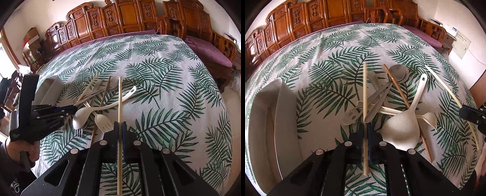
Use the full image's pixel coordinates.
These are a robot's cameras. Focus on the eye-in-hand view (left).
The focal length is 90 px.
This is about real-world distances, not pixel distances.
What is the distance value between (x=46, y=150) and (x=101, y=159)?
242mm

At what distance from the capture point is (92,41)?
3.393 ft

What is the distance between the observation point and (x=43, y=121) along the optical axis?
0.112m

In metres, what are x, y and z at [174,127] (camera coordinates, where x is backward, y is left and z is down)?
(-0.151, -0.103, 0.049)

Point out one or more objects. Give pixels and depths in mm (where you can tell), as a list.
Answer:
- white fork (103, 121): 173 mm
- purple cushion (207, 49)
- metal fork (78, 132): 189 mm

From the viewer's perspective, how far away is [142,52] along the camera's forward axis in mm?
327

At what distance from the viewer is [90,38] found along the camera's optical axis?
42.66 inches

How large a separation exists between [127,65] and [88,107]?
18.8 cm

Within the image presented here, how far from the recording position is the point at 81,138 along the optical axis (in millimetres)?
181

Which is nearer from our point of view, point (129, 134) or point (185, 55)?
point (129, 134)

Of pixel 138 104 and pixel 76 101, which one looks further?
pixel 76 101

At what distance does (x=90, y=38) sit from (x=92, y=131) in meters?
1.398

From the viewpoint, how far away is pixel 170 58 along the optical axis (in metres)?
0.274

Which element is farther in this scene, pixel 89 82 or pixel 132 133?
pixel 89 82

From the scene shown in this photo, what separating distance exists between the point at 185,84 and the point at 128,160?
234mm

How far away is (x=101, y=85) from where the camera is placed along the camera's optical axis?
26.1cm

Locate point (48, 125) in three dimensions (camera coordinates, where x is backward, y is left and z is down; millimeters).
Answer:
(-113, 116, 38)

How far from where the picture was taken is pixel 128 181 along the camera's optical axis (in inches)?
4.51
